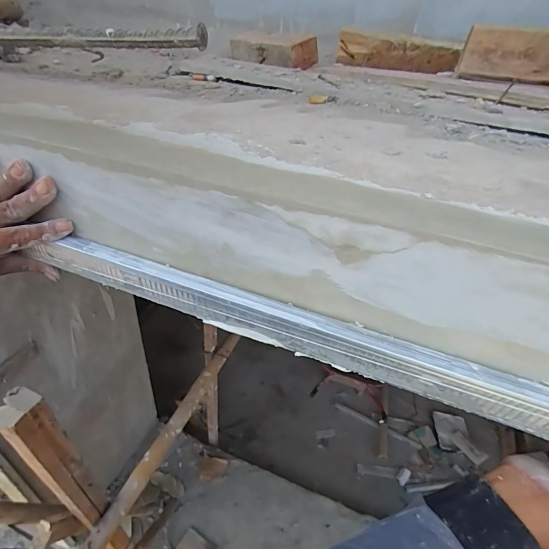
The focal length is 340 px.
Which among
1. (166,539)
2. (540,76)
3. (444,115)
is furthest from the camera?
(166,539)

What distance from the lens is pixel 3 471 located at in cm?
128.3

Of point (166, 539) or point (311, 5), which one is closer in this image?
point (311, 5)

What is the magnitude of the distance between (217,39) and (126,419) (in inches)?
88.12

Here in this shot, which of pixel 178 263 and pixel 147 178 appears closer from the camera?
pixel 147 178

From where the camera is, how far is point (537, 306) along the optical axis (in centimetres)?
21.1

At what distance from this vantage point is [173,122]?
36.3cm

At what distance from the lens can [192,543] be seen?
201.0cm

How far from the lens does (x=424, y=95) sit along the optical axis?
1.632 feet

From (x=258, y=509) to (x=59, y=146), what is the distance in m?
2.49

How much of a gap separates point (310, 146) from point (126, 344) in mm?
2013

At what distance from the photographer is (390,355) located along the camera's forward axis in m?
0.25

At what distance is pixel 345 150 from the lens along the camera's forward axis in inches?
13.04

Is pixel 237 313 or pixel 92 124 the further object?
pixel 92 124

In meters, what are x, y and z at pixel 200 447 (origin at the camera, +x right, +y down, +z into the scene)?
(-0.536, 1.252, 2.413)

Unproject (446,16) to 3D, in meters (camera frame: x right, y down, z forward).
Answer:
(0.328, -0.492, 0.685)

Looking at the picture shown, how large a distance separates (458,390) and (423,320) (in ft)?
0.18

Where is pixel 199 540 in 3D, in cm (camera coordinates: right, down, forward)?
(-46.3, 162.5, 203.0)

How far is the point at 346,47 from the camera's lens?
0.70 m

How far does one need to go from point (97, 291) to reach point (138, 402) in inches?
45.69

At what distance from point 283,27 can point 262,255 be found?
2.421ft

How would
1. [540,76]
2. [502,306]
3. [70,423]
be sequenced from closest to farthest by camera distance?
[502,306], [540,76], [70,423]

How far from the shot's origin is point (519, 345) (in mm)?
229
